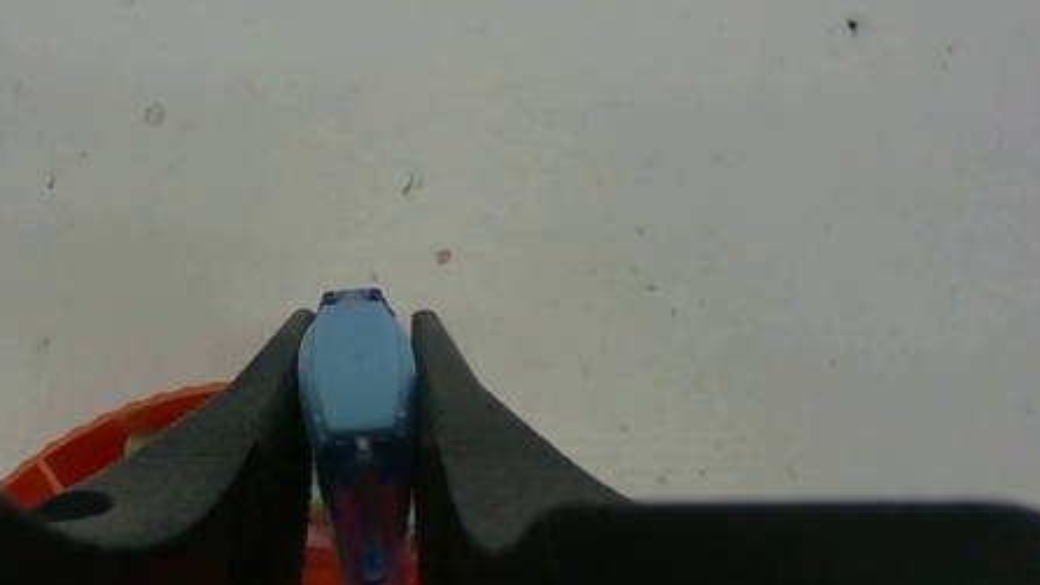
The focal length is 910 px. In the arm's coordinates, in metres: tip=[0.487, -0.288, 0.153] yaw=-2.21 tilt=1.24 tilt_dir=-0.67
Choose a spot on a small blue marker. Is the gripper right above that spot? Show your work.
Small blue marker: at (355, 392)
Spot straight below the gripper: (356, 380)
Gap right in the picture ≈ -0.002 m
Gap up in the picture ≈ -0.009 m
Picture right, in the arm's axes = (cos(yaw), sin(yaw)) = (cos(-2.21), sin(-2.21)) = (-0.597, -0.803)
Picture up, in the arm's axes = (-sin(yaw), cos(yaw)) = (0.803, -0.597)
Move = gap right · picture right + gap up · picture up = -0.002 · (-0.597, -0.803) + (-0.009) · (0.803, -0.597) = (-0.006, 0.007) m
Goal = tip + move = (0.487, -0.288) + (-0.006, 0.007) = (0.481, -0.281) m
Distance to move = √((-0.006)² + 0.007²) = 0.009 m
Lined up (within 0.02 m)? 0.009 < 0.02, so yes
